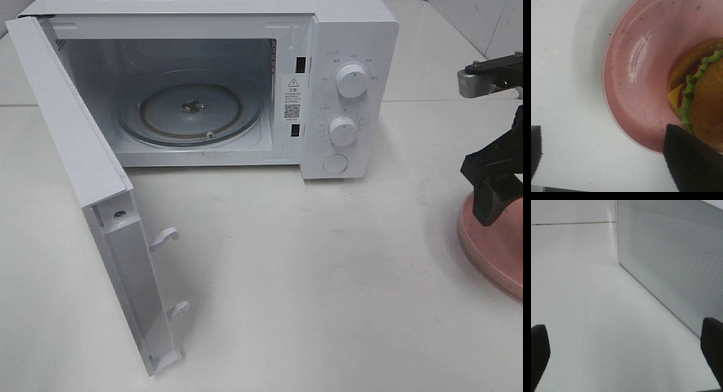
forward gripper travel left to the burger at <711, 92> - 0.063 m
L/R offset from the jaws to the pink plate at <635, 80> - right by 0.043 m
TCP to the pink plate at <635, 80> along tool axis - 0.135 m
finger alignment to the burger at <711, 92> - right by 0.097 m / up by 0.005 m
